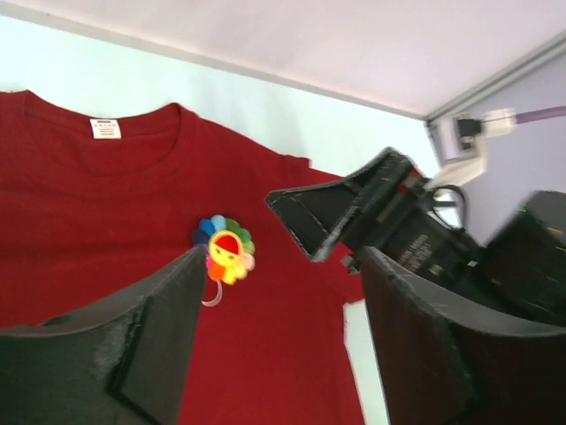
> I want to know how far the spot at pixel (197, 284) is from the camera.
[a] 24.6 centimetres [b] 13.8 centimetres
b
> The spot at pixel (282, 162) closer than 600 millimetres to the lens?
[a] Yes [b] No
a
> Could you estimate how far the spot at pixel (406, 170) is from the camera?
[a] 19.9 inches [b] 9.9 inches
b
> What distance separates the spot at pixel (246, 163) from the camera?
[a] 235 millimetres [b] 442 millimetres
b
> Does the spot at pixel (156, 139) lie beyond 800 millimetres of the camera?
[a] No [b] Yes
a
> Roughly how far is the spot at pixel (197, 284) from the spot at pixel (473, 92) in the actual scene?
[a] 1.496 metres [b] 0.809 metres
b
